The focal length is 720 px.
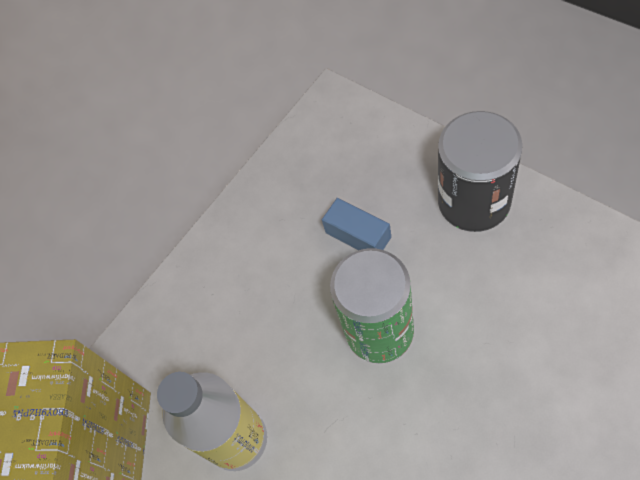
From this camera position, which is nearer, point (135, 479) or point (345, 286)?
point (345, 286)

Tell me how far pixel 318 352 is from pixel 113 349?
0.688 ft

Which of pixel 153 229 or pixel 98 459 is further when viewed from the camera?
pixel 153 229

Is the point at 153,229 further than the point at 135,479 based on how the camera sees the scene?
Yes

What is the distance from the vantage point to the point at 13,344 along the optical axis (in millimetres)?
555

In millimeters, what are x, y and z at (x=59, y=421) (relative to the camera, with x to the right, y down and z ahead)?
(-190, 132, 522)

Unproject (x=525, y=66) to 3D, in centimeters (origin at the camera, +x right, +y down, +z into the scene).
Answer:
(51.7, -43.7, 180.0)

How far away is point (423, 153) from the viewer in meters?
0.773

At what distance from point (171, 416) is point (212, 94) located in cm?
147.8

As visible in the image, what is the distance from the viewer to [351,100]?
2.683 ft

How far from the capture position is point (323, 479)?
2.095 feet

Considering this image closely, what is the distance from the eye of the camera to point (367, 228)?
2.313ft

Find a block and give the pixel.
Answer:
[356,226]

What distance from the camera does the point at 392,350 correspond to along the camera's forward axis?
25.44 inches

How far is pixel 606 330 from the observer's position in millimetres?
661

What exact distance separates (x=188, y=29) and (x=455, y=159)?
5.111ft

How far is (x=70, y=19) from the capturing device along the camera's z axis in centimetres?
210.4

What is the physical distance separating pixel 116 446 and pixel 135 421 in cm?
4.5
